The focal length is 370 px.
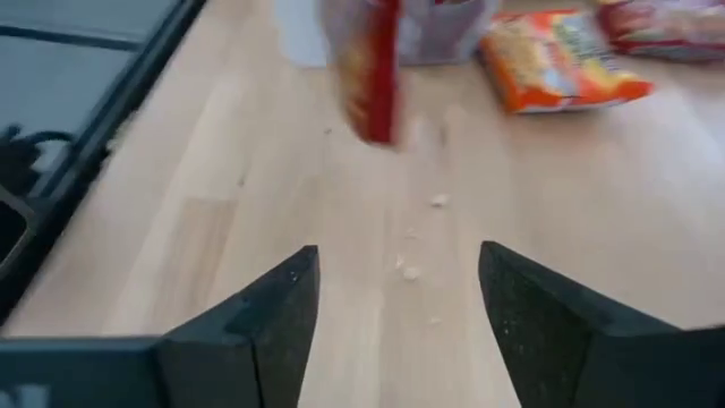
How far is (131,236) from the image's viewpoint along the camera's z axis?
0.697 ft

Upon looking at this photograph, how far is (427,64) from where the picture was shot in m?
0.34

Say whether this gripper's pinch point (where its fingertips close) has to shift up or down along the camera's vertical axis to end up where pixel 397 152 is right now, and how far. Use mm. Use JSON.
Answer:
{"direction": "up", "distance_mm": 56}

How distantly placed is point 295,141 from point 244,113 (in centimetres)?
4.8

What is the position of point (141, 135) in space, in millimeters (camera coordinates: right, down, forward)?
(-156, -48, 258)

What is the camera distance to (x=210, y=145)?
258 mm

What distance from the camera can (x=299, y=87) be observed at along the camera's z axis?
0.30 metres

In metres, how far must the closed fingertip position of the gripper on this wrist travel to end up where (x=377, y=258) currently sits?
0.11

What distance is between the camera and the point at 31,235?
0.20 meters

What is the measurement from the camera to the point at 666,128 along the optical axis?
1.034 ft

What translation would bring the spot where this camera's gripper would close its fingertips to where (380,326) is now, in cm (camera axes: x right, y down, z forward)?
(-0.1, 4.6, 8.3)

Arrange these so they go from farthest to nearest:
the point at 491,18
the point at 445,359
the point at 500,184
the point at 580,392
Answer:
1. the point at 491,18
2. the point at 500,184
3. the point at 445,359
4. the point at 580,392

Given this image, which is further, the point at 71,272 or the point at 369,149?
the point at 369,149

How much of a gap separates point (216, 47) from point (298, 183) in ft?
0.56

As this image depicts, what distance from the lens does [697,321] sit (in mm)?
211

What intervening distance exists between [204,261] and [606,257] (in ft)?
0.80

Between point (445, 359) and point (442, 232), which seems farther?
point (442, 232)

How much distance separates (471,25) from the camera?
314mm

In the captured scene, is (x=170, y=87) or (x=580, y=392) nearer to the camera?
(x=580, y=392)

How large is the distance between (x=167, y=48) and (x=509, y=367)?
35.4cm

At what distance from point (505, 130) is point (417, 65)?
0.336 feet

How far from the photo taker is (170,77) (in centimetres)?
29.6

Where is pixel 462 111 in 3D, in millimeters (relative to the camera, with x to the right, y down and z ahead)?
(83, -76, 304)

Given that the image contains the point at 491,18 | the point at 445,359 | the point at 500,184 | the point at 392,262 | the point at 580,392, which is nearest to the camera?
the point at 580,392

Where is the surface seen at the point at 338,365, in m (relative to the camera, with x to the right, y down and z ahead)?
(-0.012, 0.078, 0.177)

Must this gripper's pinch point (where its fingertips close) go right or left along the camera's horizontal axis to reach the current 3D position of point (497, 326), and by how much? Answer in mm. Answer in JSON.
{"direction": "right", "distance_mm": 24}

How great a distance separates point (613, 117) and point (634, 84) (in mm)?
34
